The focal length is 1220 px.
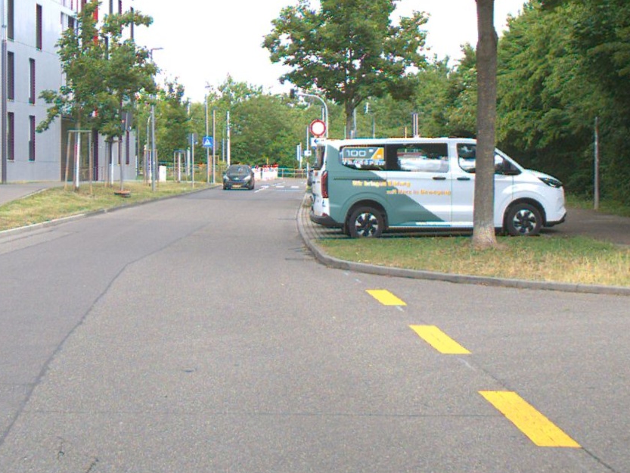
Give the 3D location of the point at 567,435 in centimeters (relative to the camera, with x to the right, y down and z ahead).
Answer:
(142, 107, 725)

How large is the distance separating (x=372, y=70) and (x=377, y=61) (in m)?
2.50

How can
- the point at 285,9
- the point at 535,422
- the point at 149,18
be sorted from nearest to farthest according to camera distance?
the point at 535,422, the point at 149,18, the point at 285,9

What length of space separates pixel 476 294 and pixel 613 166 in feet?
77.0

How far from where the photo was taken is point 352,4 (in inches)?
1718

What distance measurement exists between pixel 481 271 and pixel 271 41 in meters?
29.0

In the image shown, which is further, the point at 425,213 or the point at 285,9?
the point at 285,9

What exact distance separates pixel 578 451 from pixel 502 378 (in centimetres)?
216

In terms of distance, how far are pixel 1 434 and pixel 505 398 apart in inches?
130

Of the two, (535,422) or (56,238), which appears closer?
(535,422)

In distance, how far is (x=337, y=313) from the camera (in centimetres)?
1232

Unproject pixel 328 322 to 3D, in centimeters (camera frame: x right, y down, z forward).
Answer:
(12, 76, 1168)

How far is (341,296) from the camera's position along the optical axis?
543 inches

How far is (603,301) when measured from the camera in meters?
13.2

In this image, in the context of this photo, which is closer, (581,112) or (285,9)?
(581,112)

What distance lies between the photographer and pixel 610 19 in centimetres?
2834

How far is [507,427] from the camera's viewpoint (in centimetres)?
742

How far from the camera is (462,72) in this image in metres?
65.5

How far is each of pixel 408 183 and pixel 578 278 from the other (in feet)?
30.6

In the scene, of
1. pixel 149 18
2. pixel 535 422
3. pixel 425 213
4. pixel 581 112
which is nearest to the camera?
pixel 535 422

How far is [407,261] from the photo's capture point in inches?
718

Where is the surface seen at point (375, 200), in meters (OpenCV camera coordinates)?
(1.19, -0.70, 24.40)

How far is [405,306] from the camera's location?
510 inches
